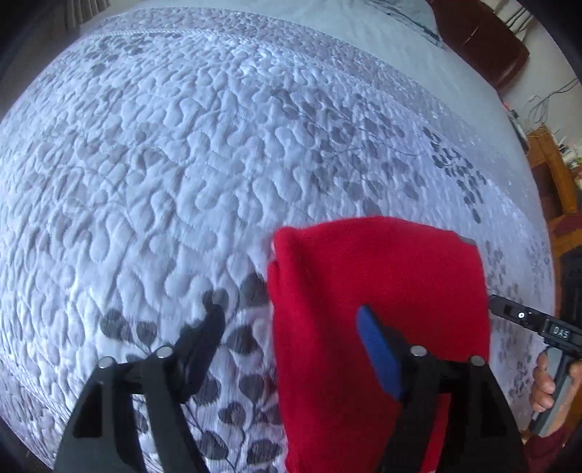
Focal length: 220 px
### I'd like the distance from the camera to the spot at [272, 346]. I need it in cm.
14.4 centimeters

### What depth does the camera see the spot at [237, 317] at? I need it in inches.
5.6 inches

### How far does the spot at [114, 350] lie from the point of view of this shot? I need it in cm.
10.3 centimeters

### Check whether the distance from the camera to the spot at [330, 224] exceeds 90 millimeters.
yep

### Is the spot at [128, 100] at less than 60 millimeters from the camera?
nope

